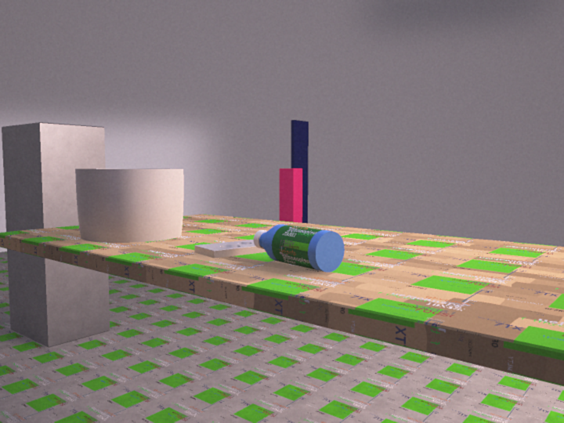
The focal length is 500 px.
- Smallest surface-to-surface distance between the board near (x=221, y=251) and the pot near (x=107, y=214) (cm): 16.6
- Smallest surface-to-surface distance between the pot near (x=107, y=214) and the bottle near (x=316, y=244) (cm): 27.1
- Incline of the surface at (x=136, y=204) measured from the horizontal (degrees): 88
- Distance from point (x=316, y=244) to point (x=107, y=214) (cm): 47.5
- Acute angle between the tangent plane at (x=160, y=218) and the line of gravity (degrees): 4
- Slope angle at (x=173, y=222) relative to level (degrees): 85
